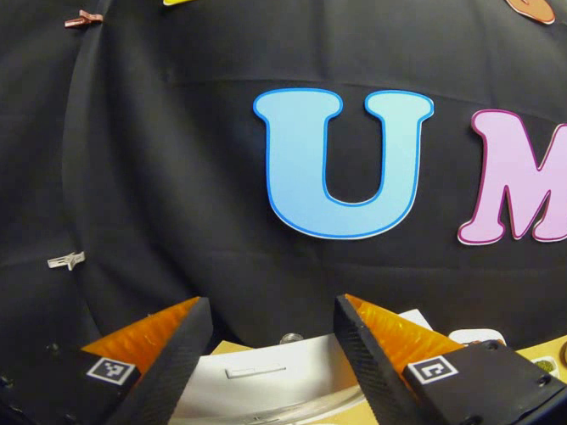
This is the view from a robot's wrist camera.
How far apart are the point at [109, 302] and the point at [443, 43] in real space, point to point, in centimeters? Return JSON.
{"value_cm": 109.6}
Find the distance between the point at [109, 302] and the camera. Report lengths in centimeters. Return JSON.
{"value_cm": 63.0}
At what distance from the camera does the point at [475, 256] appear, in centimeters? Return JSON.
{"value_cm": 45.2}
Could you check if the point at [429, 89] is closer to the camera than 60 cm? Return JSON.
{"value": true}
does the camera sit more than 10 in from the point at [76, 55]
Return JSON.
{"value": true}
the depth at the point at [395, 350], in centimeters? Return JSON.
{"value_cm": 9.4}
